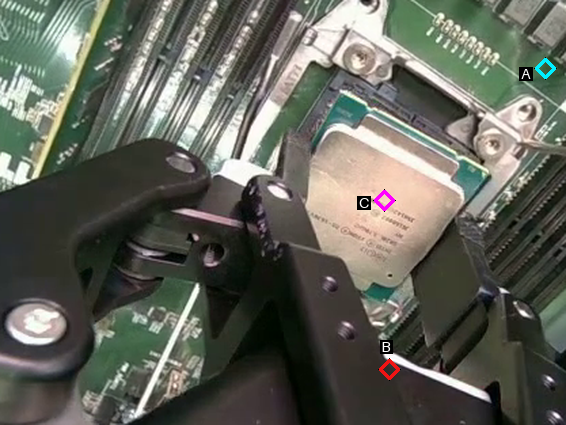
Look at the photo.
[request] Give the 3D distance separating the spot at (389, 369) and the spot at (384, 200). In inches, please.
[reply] 2.8
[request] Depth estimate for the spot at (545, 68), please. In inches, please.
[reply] 5.7
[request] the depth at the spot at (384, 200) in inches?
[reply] 5.5
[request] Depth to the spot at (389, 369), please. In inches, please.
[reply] 2.9
